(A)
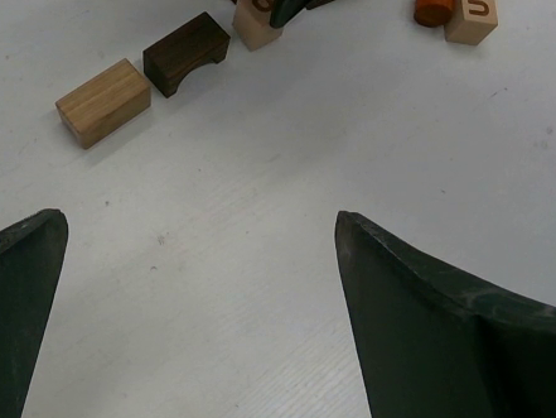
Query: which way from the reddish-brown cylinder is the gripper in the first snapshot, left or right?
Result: left
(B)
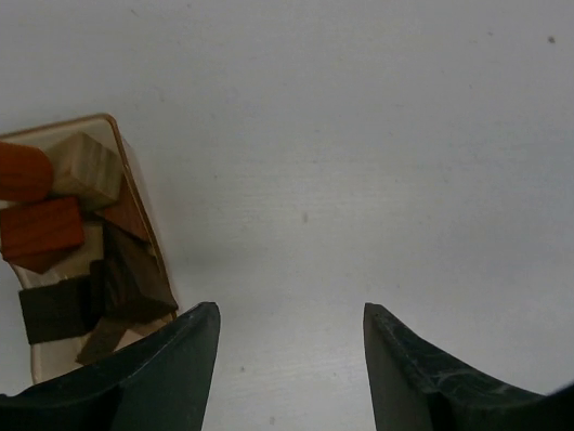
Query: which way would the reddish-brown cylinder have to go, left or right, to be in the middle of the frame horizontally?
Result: right
